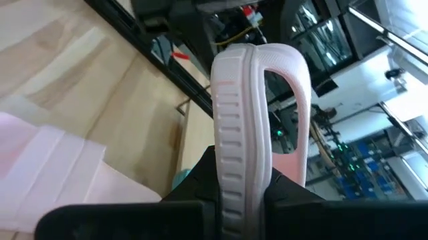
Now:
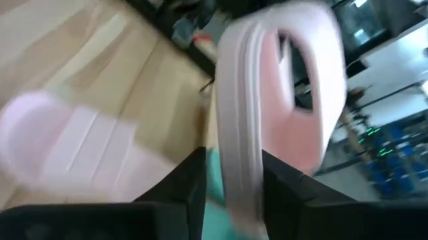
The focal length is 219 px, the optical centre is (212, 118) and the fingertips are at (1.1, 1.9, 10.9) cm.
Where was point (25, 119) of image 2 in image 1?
out of view
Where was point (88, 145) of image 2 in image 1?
[51, 168]
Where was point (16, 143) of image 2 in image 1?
out of view
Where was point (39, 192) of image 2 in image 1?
out of view
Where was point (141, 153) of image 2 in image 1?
[110, 175]
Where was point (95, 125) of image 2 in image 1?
[61, 146]
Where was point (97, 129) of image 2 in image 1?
[62, 150]
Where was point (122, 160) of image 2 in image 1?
[89, 183]
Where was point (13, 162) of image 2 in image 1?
out of view
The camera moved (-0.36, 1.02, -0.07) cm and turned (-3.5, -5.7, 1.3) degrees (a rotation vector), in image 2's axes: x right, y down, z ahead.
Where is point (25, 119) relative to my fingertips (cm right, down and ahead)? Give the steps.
Same point in image 1: out of view, so can't triangulate
Estimated depth ≈ 22.0 cm
Right of the camera ≈ -19.2 cm
Down from the camera ≈ 0.1 cm
From the fingertips = (right, down, depth) - fingertips = (-19.2, 0.1, 22.0) - (1.1, 1.9, 10.9) = (-20.3, -1.8, 11.1) cm
Between the fingers? no
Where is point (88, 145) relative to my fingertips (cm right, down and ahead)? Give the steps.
Same point in image 1: (51, 168)
Lens distortion: small
Without the rotation = (51, 168) rotated by (3.5, 5.7, -1.3) degrees = (85, 155)
Parallax in y = 155 - 145 = 10 px
Pixels from centre = 155 - 118 = 37 px
Depth = (focal length · move down - pixels from centre · move ahead) / parallax = (219 · 1.02 - 37 · (-0.07)) / 10 = (223.38 - (-2.59)) / 10 = 225.97 / 10 = 22.6 cm
Right of the camera ≈ -13.0 cm
Down from the camera ≈ 2.7 cm
From the fingertips = (right, down, depth) - fingertips = (-13.0, 2.7, 22.6) - (1.1, 1.9, 10.9) = (-14.1, 0.8, 11.7) cm
Between the fingers? no
